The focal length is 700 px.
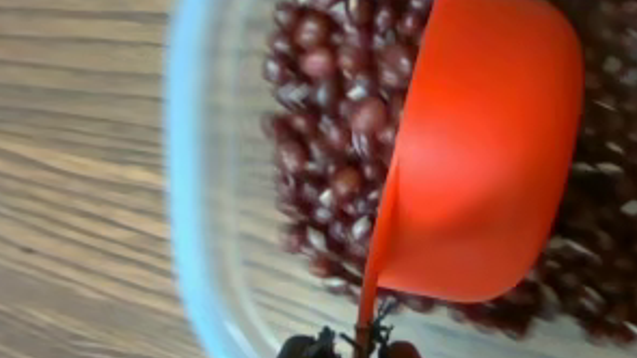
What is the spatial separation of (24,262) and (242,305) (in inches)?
3.61

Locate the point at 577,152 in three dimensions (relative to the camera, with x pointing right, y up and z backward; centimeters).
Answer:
(5.8, 0.6, -15.3)

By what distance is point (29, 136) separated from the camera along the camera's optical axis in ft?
0.824

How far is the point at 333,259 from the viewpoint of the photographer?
0.170 meters

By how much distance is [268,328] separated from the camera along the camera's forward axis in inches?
9.32

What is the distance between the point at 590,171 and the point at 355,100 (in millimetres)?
55

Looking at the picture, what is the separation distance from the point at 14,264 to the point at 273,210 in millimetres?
115

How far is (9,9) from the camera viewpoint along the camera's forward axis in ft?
0.776

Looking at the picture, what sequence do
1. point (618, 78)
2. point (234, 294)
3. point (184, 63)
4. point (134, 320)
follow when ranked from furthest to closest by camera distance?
point (134, 320) → point (234, 294) → point (184, 63) → point (618, 78)

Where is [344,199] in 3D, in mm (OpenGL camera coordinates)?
(6, -4, -161)

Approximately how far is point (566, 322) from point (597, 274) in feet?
0.129

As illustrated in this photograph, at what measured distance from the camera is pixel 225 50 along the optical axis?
20.9cm

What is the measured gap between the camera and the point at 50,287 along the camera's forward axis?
271mm

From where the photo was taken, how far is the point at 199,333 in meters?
0.249

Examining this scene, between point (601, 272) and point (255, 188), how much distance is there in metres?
0.107

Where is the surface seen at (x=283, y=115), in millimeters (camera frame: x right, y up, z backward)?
(-8, 15, -163)

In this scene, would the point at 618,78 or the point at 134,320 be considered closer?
the point at 618,78

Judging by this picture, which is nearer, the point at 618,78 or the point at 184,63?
the point at 618,78

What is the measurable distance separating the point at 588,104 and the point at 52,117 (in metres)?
0.177

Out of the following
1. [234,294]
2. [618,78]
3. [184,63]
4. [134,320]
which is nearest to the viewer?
[618,78]

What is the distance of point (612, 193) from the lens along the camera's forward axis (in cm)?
15.3

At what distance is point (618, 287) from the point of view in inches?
6.19
